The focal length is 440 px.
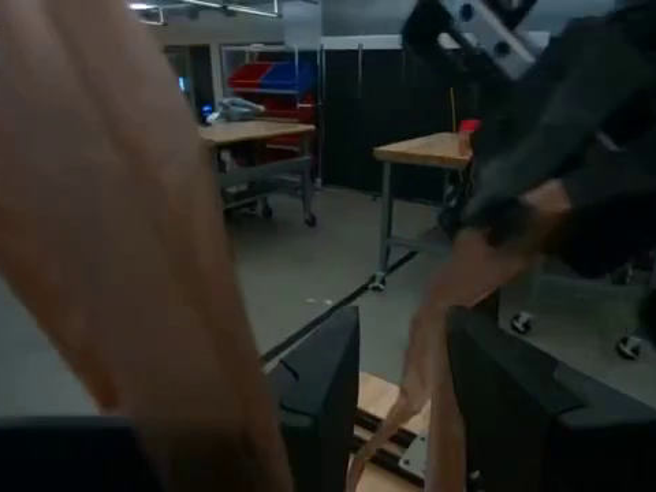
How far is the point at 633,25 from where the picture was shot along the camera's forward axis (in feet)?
0.403

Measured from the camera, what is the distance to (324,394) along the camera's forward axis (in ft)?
0.209

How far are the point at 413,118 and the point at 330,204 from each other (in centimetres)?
128.8

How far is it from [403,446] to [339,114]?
478.9 cm

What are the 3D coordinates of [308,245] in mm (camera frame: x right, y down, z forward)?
(-162, -6, 3823)

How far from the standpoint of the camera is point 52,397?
218.1 cm

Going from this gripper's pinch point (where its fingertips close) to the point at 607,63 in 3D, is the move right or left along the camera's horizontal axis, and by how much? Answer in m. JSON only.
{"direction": "right", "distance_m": 0.064}

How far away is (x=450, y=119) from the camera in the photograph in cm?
444.1

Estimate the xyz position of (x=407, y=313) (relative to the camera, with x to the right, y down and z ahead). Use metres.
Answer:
(0.504, 0.424, 2.744)

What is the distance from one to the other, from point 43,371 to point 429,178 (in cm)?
350.6

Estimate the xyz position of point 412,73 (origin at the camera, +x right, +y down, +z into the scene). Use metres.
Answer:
(0.879, -1.802, 4.553)

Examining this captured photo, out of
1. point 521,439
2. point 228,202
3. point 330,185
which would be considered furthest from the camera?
point 330,185

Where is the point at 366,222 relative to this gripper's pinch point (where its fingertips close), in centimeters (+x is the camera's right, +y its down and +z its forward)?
(37.2, -25.7, 426.4)

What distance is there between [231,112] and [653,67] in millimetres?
4599

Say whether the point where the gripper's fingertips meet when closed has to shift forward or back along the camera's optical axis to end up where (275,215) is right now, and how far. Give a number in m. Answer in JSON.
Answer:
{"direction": "forward", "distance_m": 4.462}

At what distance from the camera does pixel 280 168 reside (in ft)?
12.801

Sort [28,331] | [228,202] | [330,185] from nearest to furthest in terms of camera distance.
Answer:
[28,331] < [228,202] < [330,185]

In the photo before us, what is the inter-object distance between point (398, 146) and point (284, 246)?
144.5 centimetres

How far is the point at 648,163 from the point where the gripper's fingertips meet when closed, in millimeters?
90

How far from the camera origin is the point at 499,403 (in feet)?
0.242

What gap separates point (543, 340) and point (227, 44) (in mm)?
4968

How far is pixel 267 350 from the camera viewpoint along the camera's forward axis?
2453 mm

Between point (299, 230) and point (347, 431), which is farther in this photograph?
point (299, 230)

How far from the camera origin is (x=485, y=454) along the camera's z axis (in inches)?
3.20

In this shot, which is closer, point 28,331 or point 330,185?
point 28,331

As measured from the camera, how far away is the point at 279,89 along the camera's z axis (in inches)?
193.44

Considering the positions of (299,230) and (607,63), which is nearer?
(607,63)
